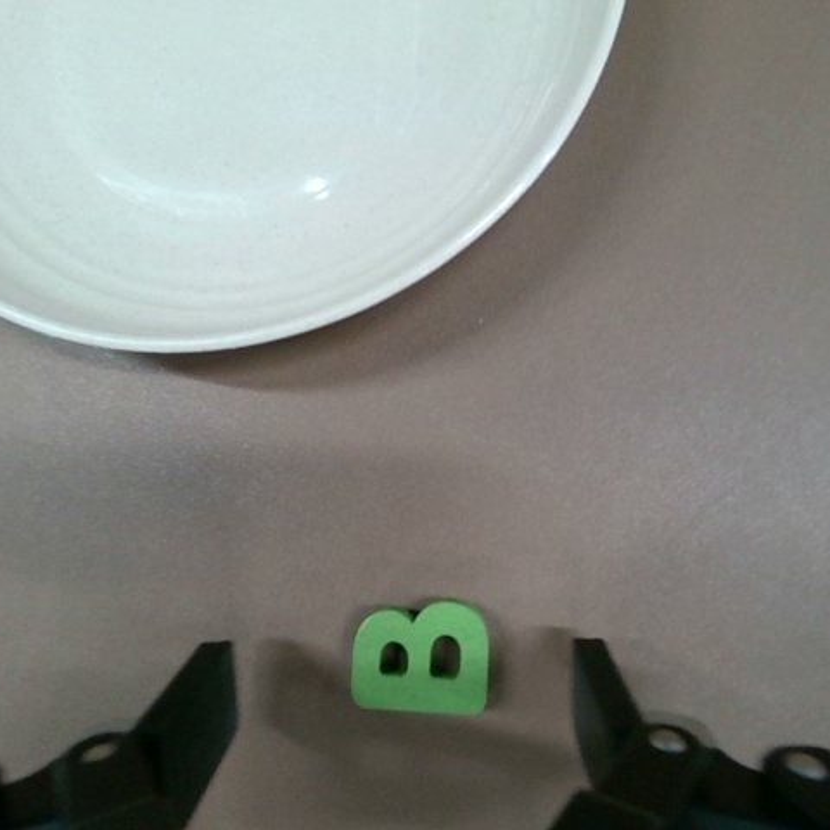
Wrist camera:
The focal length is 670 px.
Compare the cream plate seen at <128, 173> and the green letter seen at <421, 661>: which is nearer the fingertips?
=> the green letter
